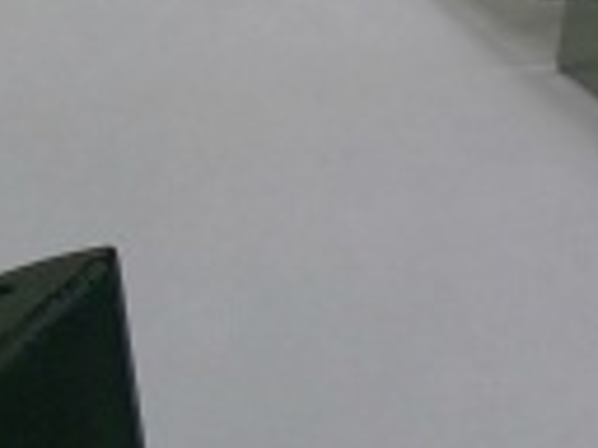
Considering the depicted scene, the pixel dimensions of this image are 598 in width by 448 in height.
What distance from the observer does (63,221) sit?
10.07 inches

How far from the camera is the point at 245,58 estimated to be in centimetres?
32.9

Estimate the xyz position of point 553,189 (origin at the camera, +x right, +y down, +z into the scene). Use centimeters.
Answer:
(7.0, -1.0, 27.4)

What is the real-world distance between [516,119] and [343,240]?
84mm

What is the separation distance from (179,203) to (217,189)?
0.011 meters

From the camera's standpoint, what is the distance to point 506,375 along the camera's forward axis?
21.4 centimetres

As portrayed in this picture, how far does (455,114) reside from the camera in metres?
0.306

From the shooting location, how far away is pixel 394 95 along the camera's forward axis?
315 millimetres

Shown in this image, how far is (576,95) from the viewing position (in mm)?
320

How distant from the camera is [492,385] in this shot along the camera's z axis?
0.695ft

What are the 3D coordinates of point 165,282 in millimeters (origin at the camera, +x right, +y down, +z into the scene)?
(-28, 13, 239)

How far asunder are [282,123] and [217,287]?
75 millimetres

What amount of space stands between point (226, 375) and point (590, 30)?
17.2 centimetres

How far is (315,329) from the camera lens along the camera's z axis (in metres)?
0.226

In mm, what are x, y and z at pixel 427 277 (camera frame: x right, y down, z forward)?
(31, 13, 241)

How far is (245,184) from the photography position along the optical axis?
272 millimetres
